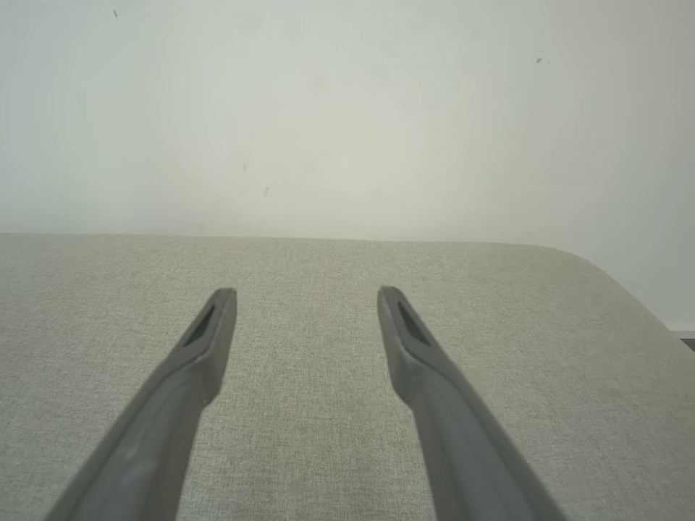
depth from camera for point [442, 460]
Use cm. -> 6.7 centimeters
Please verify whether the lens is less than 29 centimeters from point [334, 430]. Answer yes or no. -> yes
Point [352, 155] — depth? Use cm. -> 53.9 centimeters
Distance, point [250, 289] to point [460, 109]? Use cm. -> 39.3 centimeters
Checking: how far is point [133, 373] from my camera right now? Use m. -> 0.235 meters
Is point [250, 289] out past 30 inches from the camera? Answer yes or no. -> no
